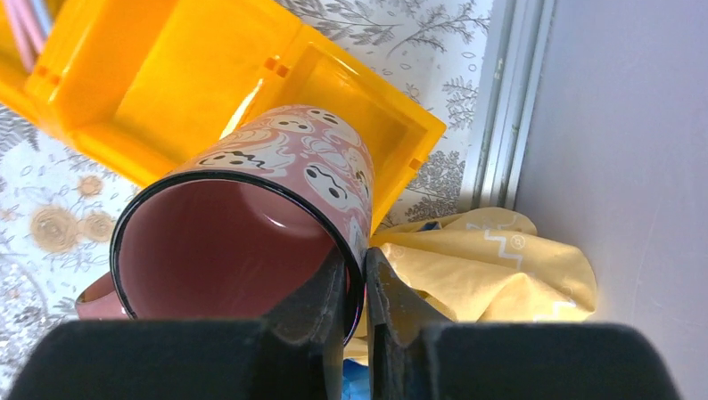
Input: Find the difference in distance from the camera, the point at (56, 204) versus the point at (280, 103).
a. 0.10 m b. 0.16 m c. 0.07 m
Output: c. 0.07 m
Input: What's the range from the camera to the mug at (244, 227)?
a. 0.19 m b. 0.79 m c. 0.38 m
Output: a. 0.19 m
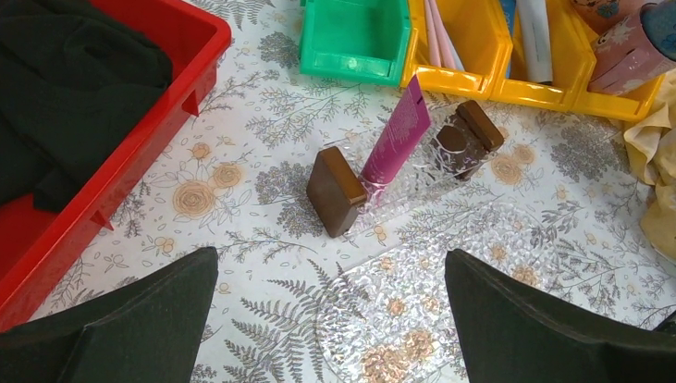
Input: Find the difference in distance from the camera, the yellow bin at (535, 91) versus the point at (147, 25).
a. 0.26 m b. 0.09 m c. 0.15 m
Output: b. 0.09 m
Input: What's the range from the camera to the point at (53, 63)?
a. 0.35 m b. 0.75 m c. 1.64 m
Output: a. 0.35 m
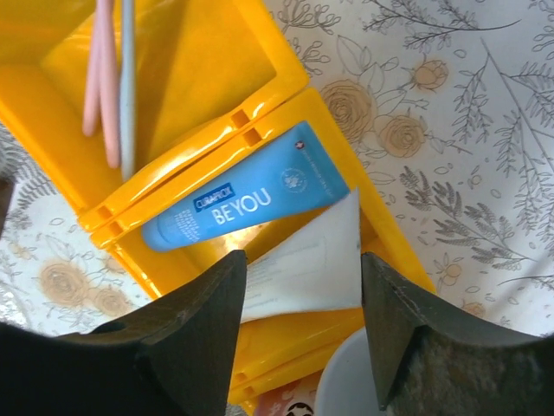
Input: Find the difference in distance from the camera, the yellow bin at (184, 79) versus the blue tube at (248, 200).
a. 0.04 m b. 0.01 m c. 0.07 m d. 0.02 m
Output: a. 0.04 m
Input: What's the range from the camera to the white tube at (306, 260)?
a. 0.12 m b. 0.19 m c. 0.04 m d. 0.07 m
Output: b. 0.19 m
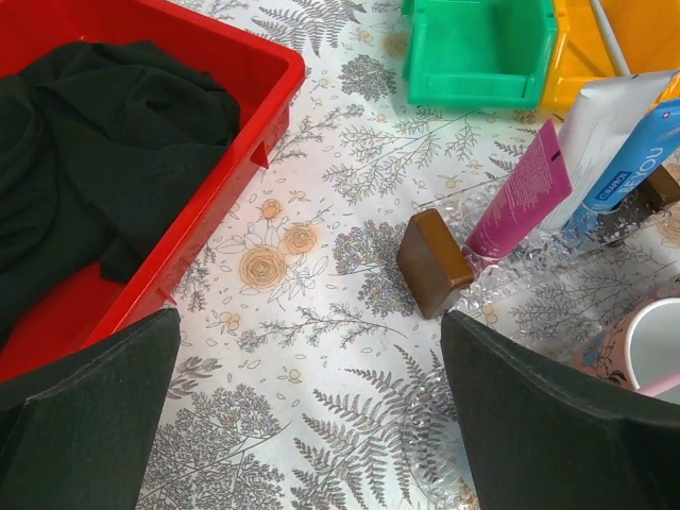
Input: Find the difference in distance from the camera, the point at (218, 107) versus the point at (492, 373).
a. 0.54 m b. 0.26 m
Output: b. 0.26 m
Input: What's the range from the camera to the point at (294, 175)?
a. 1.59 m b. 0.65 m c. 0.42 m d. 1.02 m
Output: c. 0.42 m
